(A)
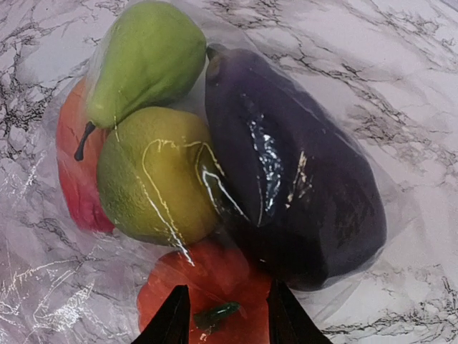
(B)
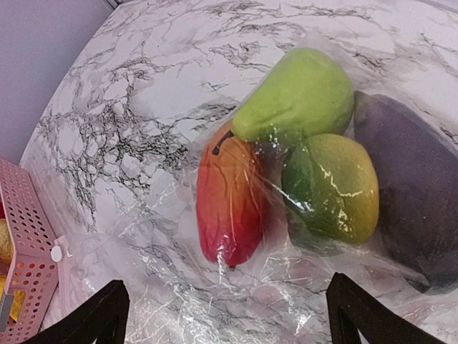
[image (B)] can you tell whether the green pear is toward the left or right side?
right
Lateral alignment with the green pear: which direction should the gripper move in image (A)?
left
